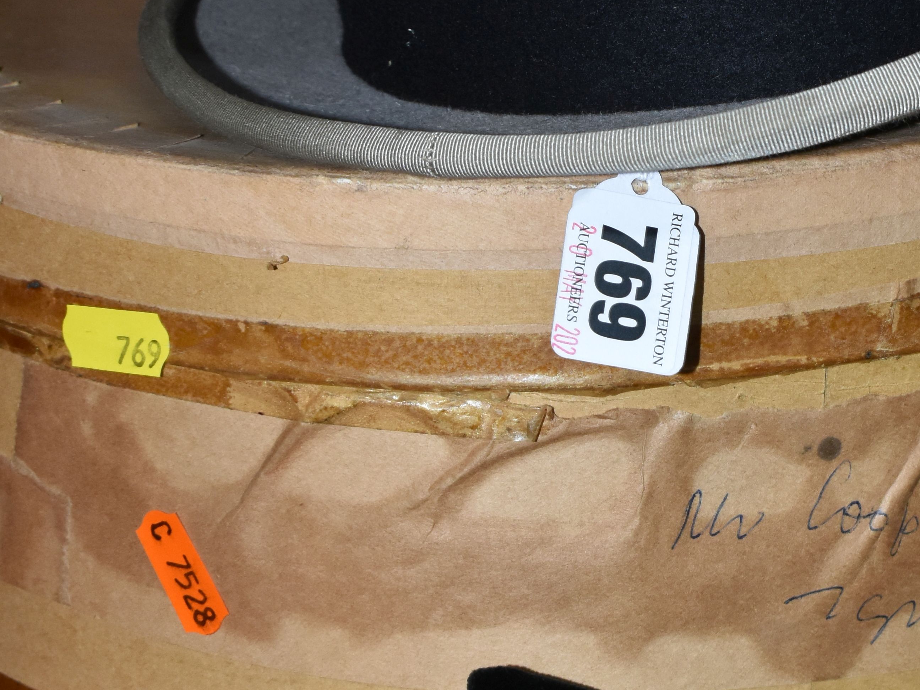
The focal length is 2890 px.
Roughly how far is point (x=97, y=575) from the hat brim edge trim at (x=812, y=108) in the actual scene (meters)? 0.21 m
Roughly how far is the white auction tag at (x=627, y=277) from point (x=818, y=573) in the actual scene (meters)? 0.09 m
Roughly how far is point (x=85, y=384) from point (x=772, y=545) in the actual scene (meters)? 0.17 m
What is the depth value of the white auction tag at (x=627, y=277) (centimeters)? 64 cm
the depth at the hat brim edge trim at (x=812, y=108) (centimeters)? 65 cm
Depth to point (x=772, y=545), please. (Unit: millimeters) 677 mm
